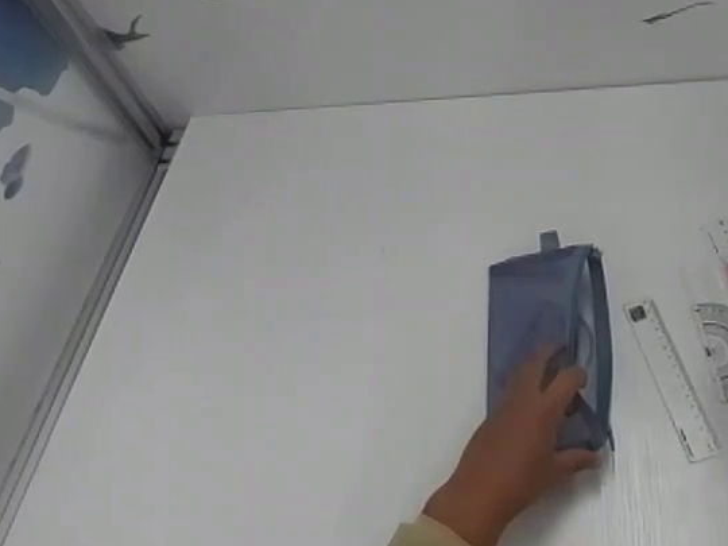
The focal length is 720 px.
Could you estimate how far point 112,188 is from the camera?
998 mm

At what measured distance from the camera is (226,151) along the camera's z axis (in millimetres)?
956

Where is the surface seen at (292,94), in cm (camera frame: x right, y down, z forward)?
(-8.9, -23.0, 94.3)

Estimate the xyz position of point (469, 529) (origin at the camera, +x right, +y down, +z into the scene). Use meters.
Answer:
(0.073, 0.170, 0.495)

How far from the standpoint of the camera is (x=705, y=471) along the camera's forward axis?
570 mm

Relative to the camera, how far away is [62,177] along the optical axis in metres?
0.91

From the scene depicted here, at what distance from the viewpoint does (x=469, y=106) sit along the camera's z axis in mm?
881

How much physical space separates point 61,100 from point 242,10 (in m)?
0.23

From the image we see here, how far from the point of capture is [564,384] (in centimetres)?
54.2

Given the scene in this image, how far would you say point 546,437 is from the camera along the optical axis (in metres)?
0.53

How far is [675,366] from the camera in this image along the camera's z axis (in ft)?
2.04

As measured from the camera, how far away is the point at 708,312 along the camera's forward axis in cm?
64.1

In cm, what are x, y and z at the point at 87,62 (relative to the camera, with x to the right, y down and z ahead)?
(-32.2, -25.4, 92.3)
